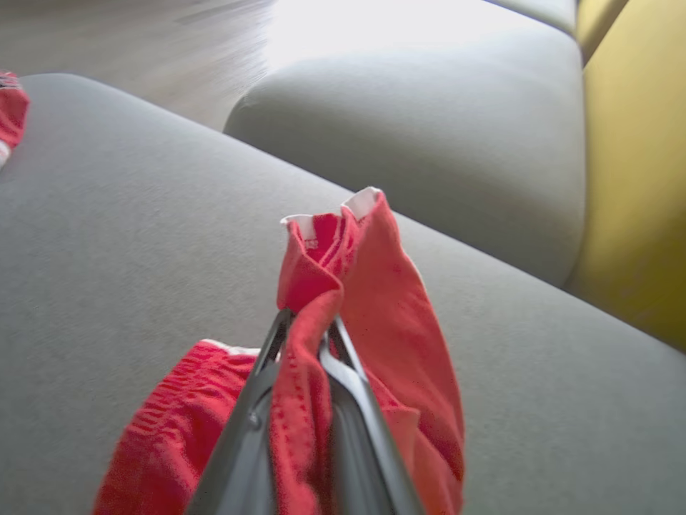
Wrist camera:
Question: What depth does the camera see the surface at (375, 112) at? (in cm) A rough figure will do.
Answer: around 54 centimeters

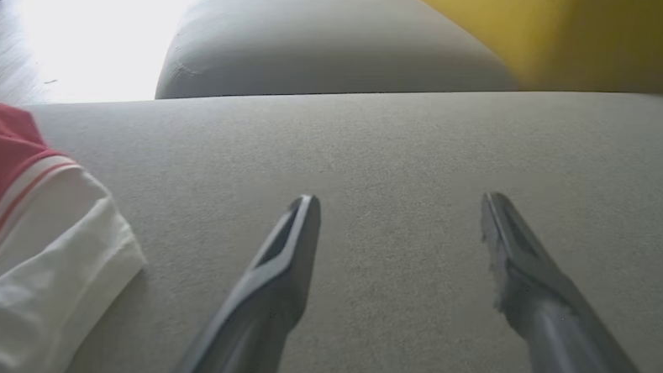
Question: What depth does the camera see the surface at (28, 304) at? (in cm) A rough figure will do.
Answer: around 18 centimeters

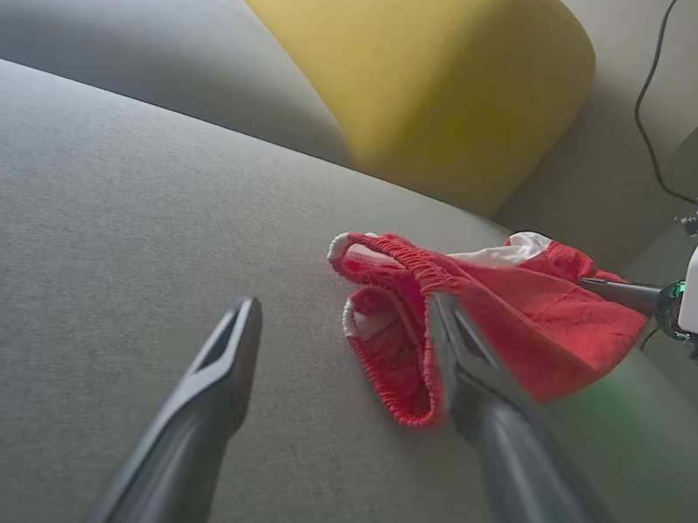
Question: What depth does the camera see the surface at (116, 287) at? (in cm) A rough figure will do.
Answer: around 19 centimeters

